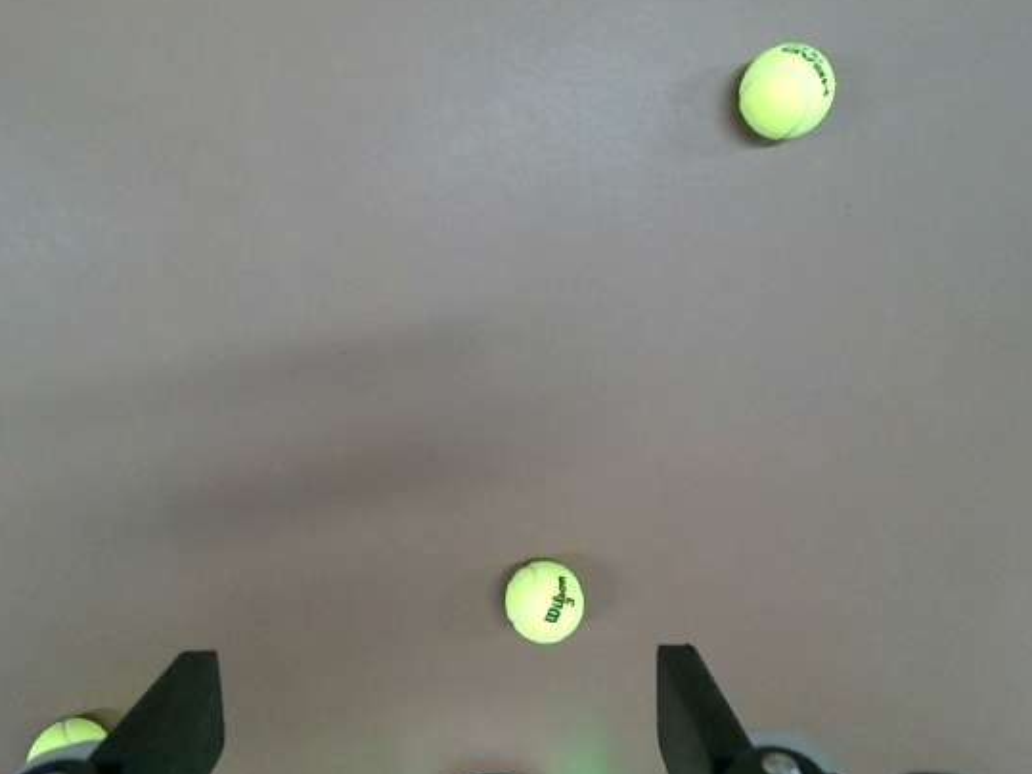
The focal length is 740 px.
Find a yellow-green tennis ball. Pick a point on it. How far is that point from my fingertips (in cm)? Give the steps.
Where the fingertips would meet: at (440, 658), depth ≈ 16.4 cm
Yellow-green tennis ball: at (787, 87), depth ≈ 53.0 cm
Ahead = object depth - fingertip depth = 53.0 - 16.4 = 36.6 cm
Right of the fingertips ≈ 22.6 cm
Down from the fingertips ≈ -27.6 cm
Distance = sqrt(ahead^2 + right^2 + down^2) = sqrt(36.6^2 + 22.6^2 + (-27.6)^2) = 51.1 cm
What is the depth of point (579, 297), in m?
0.61
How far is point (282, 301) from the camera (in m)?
0.61
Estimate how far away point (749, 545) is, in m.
0.67
